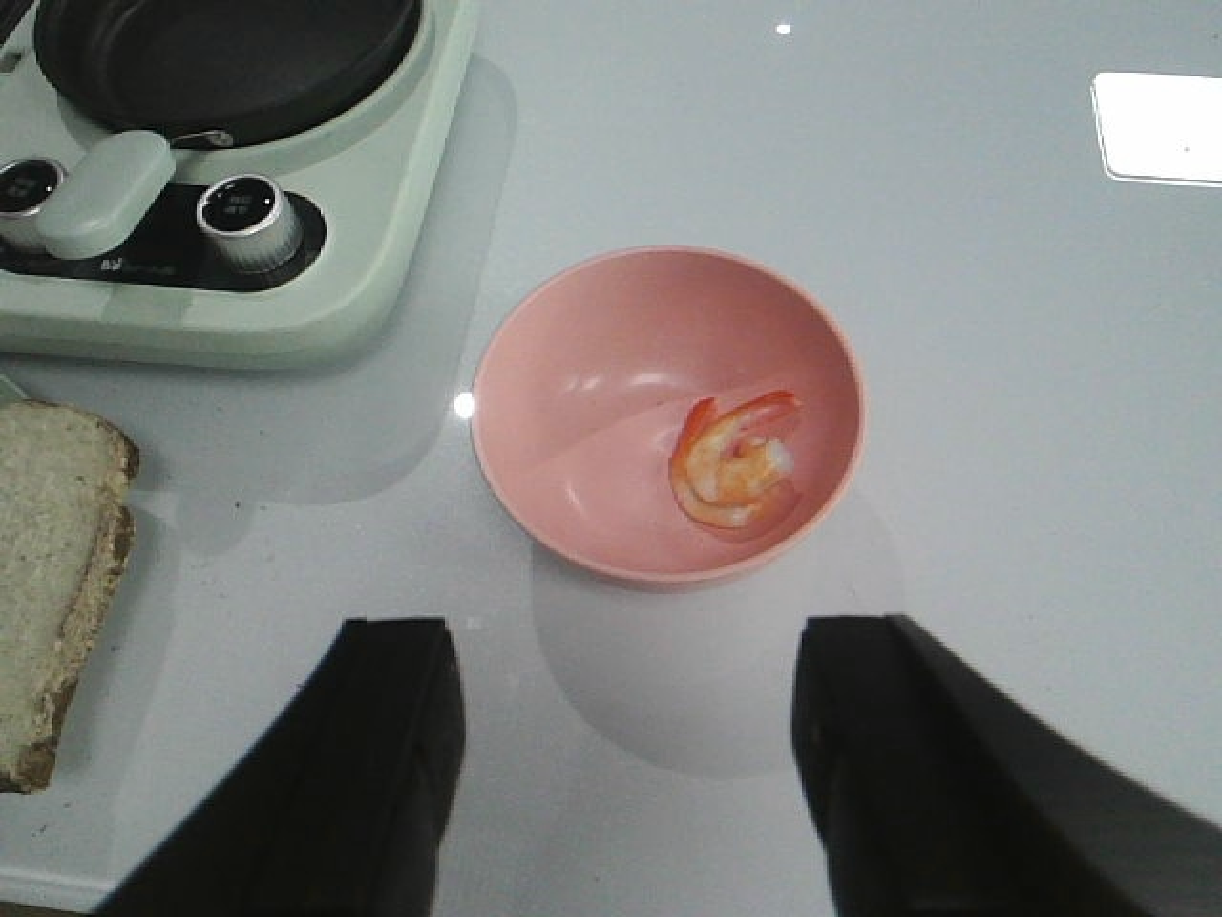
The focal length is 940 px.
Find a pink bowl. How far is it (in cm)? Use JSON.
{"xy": [592, 377], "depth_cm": 37.2}
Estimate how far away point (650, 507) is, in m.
0.356
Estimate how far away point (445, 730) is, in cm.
11.1
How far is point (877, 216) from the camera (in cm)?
43.5
